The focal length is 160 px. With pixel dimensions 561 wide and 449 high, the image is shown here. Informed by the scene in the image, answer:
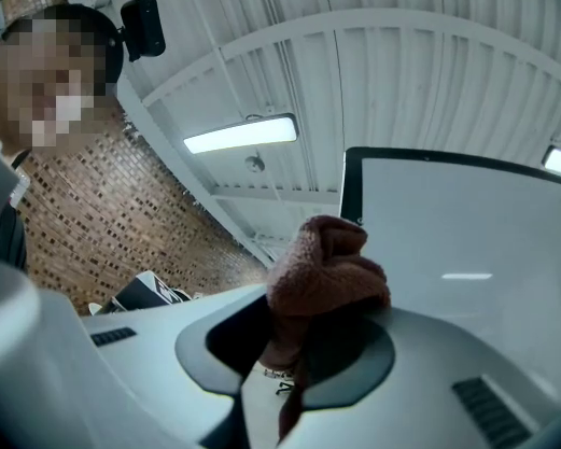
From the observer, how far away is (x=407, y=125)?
0.906 m

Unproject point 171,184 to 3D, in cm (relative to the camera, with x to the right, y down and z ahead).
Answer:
(-139.0, -47.2, 181.7)

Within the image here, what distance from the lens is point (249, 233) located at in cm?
355.2

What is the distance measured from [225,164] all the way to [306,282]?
2229 mm

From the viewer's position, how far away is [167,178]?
1.742 metres

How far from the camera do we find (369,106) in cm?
90.3

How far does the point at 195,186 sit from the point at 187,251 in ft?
3.099

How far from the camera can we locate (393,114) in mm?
886

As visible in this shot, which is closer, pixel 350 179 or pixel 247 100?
pixel 350 179

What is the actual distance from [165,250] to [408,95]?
2.921 m

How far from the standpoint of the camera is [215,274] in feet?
9.239

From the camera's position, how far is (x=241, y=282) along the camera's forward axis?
3.591 meters

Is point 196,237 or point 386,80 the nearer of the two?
point 386,80

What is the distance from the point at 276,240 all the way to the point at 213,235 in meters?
1.283

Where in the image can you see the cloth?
[324, 271]

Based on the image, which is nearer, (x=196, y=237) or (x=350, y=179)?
(x=350, y=179)

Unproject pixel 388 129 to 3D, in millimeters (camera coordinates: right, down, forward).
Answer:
(859, -731, 1003)

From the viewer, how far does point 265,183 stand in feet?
6.938
